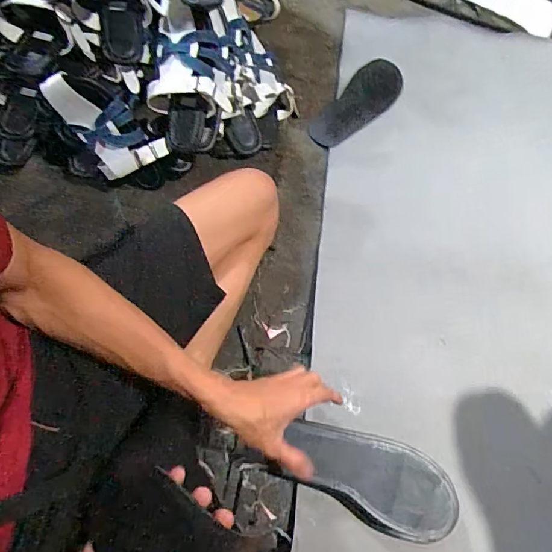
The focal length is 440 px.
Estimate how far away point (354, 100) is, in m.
0.90
